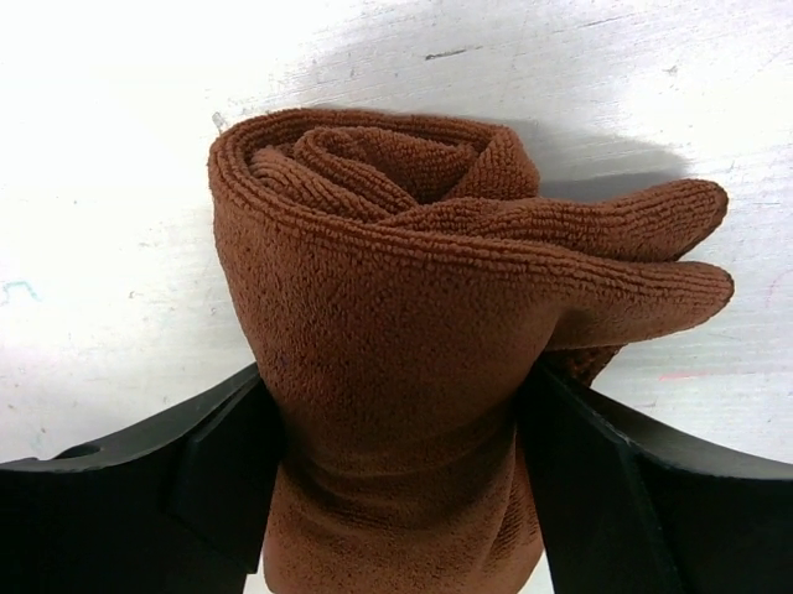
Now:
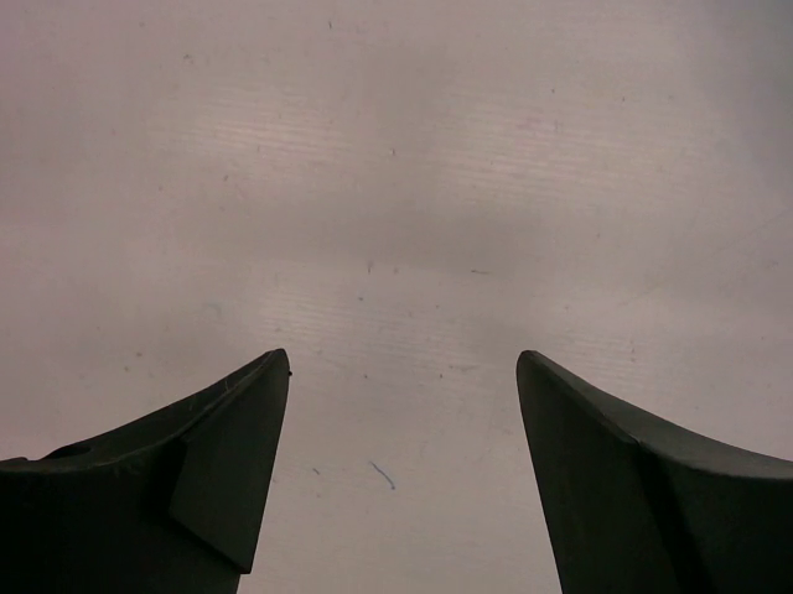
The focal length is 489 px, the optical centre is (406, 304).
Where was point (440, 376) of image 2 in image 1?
hidden
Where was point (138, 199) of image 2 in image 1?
out of view
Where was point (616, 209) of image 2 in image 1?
out of view
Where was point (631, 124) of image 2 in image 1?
out of view
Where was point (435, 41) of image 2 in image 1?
out of view
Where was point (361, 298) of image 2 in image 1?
hidden
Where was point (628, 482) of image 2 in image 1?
on the gripper
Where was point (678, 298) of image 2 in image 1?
out of view
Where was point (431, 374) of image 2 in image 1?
hidden
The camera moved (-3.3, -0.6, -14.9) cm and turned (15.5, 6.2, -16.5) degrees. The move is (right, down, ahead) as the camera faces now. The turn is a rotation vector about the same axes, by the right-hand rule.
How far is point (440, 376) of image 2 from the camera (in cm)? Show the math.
Match in image 1: hidden, so can't triangulate
Depth ≈ 29.3 cm
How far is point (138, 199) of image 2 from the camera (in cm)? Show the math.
Match in image 1: out of view, so can't triangulate
Depth ≈ 29.9 cm
